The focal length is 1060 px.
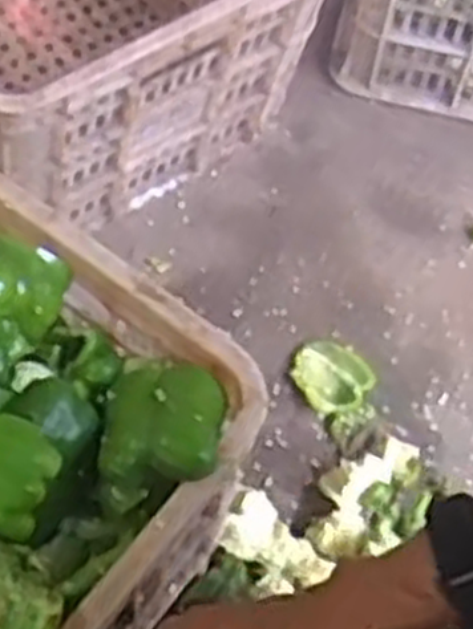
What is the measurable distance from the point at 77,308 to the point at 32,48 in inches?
19.87

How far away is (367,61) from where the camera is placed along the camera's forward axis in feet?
3.902

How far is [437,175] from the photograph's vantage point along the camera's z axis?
1.154 metres

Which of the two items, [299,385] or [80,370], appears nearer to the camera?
[80,370]

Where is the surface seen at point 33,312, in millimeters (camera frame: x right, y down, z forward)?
(-134, -1, 699)

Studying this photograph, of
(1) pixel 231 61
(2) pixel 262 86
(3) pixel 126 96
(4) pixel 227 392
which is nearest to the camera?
(4) pixel 227 392

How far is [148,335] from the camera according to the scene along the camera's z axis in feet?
2.302

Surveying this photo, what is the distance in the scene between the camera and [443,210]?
1126 millimetres

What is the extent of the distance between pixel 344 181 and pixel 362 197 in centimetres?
2.7

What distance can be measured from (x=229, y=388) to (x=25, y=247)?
173mm

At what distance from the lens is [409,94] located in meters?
1.193

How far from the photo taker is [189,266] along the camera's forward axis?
1.075m

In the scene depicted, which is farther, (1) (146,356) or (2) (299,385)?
(2) (299,385)

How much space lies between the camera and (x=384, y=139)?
119.2cm

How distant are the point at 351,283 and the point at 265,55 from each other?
0.243 metres

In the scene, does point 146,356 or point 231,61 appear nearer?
point 146,356

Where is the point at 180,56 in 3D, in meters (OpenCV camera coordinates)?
(-0.046, -0.210, 0.850)

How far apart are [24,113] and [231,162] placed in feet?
1.299

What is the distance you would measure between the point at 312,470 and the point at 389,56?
471 mm

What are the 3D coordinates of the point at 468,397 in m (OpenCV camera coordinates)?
(0.215, 0.075, 1.023)

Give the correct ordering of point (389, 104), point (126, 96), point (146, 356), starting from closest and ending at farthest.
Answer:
point (146, 356) < point (126, 96) < point (389, 104)

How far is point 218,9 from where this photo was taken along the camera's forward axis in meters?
0.841

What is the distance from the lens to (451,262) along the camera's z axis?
1103 millimetres
